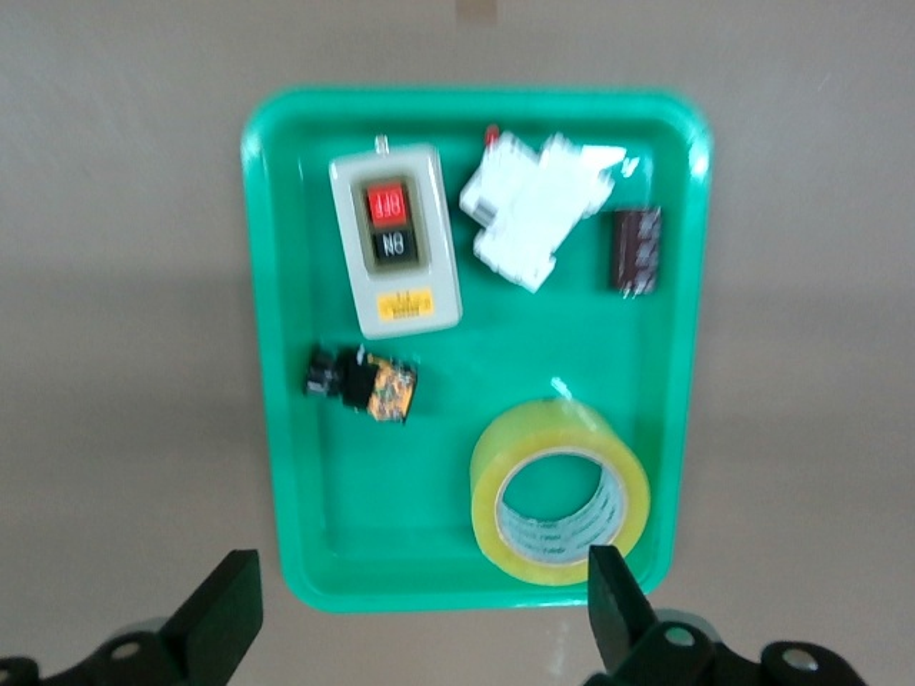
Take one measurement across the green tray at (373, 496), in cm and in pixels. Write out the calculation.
Real span ≈ 26.1 cm
Edges: (260, 350), (692, 350)
Span in pixels = 692 - 260 = 432 px
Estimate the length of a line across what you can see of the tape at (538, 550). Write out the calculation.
Real span ≈ 10.7 cm
Edges: (476, 539), (624, 446)
Span in pixels = sqrt((624 - 476)^2 + (539 - 446)^2) = 175 px
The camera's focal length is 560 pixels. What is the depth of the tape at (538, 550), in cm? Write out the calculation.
Depth = focal length * real span / span in pixels = 560 * 10.7 / 175 = 34.2 cm
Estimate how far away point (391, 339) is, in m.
0.357
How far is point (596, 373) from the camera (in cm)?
37.0
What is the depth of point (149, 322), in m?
0.350
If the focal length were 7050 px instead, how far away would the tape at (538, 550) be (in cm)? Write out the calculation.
Depth = focal length * real span / span in pixels = 7050 * 10.7 / 175 = 431.1 cm
